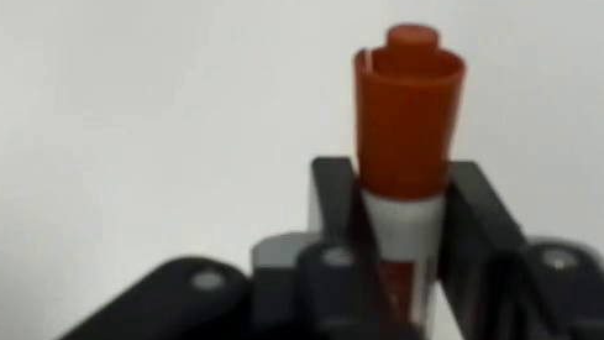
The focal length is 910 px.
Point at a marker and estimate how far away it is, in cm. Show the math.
Location: (404, 73)
Edge pixels: (359, 166), (448, 179)
Size in pixels = √((448 - 359)² + (179 - 166)²) = 90 px
Actual size ≈ 1.6 cm
Depth = focal length × actual size / size in pixels = 910 × 1.6 / 90 = 16.2 cm
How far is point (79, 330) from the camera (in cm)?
11.0
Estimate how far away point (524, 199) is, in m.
0.35
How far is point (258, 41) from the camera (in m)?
0.36
